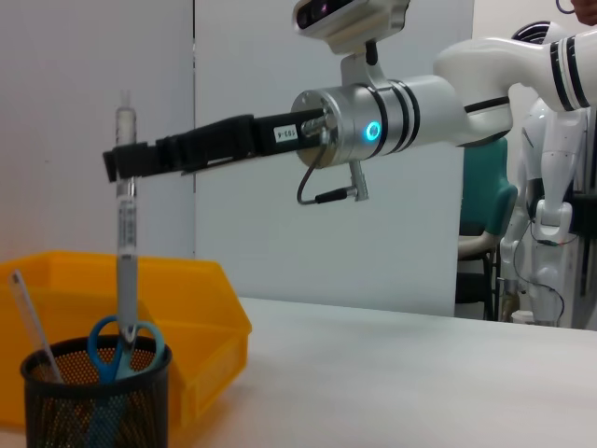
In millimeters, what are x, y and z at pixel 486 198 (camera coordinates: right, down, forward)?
(547, -79, 1607)

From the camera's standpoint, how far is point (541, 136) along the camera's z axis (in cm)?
179.4

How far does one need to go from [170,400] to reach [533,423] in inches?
11.91

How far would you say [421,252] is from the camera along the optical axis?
81.2cm

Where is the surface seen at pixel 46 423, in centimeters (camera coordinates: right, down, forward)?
(-13.1, 10.5, 30.5)

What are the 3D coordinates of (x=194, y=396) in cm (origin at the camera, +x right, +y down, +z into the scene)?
(-7.1, 12.4, 41.6)

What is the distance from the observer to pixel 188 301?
52.9 centimetres

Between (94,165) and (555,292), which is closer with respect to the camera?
(94,165)

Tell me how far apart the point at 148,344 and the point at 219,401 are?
170 mm

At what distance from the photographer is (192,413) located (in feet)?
1.37

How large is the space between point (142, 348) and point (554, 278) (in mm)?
1599

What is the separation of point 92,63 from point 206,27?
0.885 feet

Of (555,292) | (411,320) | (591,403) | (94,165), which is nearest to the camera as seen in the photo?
(591,403)

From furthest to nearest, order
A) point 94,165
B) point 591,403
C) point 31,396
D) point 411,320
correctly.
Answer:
point 411,320
point 94,165
point 591,403
point 31,396

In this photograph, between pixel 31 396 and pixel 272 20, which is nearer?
pixel 31 396

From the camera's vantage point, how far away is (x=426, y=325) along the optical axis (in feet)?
2.45

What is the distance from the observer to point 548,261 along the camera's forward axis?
1703 mm

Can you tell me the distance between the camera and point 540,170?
1.80m

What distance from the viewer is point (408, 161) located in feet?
2.62

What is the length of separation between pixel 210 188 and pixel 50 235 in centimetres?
33.7

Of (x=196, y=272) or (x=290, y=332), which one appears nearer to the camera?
(x=196, y=272)

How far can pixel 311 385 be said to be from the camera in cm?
55.0

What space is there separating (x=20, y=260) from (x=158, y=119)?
31.0 centimetres
